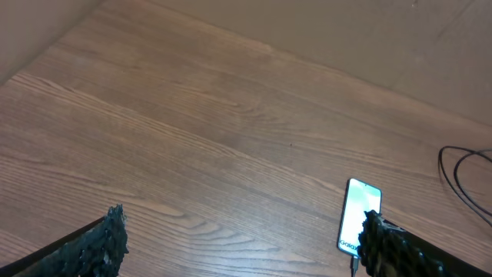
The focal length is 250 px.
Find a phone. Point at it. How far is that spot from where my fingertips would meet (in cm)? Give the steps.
Where the fingertips would meet: pixel (244, 227), depth ≈ 9.5 cm
Phone: pixel (363, 195), depth ≈ 53.0 cm
Forward = object depth - fingertip depth = 53.0 - 9.5 = 43.5 cm
Right of the fingertips ≈ 25.0 cm
Down from the fingertips ≈ 8.7 cm
Distance = √(forward² + right² + down²) = √(43.5² + 25.0² + 8.7²) = 50.9 cm
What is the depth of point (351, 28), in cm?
63.8
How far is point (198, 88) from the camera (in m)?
0.609
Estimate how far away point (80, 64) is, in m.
0.580
